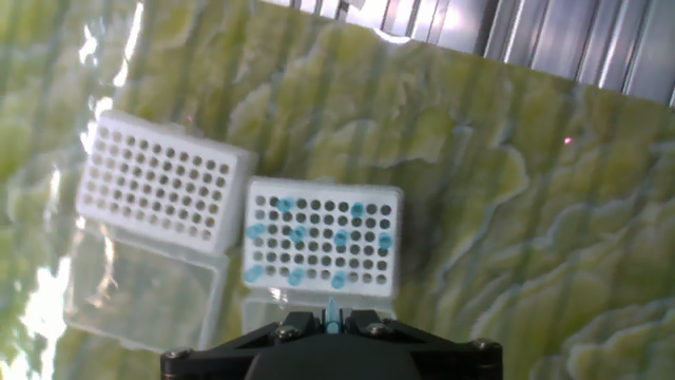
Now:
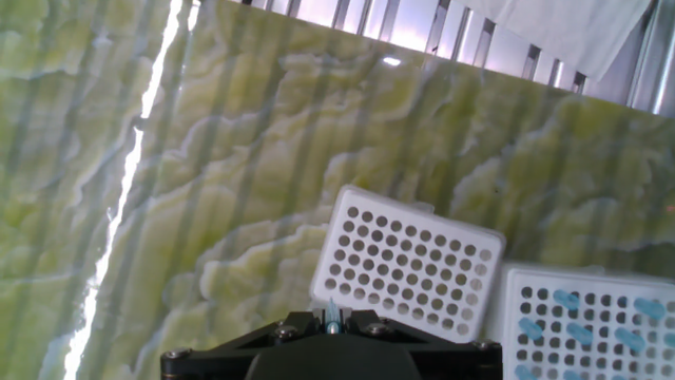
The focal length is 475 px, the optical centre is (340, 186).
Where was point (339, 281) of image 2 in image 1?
[94, 196]
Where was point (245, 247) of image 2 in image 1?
[42, 173]
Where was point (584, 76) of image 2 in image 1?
[347, 3]
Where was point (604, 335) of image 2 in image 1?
[328, 236]
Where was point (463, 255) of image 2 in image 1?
[205, 170]
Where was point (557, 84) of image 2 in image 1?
[322, 12]
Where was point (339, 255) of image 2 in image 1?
[94, 174]
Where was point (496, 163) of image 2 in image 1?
[267, 89]
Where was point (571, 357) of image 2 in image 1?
[300, 256]
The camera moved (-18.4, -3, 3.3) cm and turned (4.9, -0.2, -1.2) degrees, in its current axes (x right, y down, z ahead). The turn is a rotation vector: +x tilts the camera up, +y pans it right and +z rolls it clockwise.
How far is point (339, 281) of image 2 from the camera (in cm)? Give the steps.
Same point in image 1: (94, 196)
Lens distortion: small
With the camera's turn undone = (94, 196) rotated by (-4.9, 0.2, 1.2) degrees = (94, 232)
Disparity in x = 94 - 339 = -245 px
Pixels from centre = 94 - 340 = -246 px
Depth = (focal length * move right - pixels from centre * move ahead) / disparity = (475 * (-18.4) - (-246) * 3.3) / (-245) = (-8740 - (-811.8)) / (-245) = -7928.2 / (-245) = 32.4 cm
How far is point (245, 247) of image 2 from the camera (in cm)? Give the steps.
Same point in image 1: (42, 173)
Lens distortion: small
With the camera's turn undone = (42, 173) rotated by (-4.9, 0.2, 1.2) degrees = (44, 207)
Disparity in x = 44 - 245 = -201 px
Pixels from centre = 44 - 340 = -296 px
Depth = (focal length * move right - pixels from centre * move ahead) / disparity = (475 * (-18.4) - (-296) * 3.3) / (-201) = (-8740 - (-976.8)) / (-201) = -7763.2 / (-201) = 38.6 cm
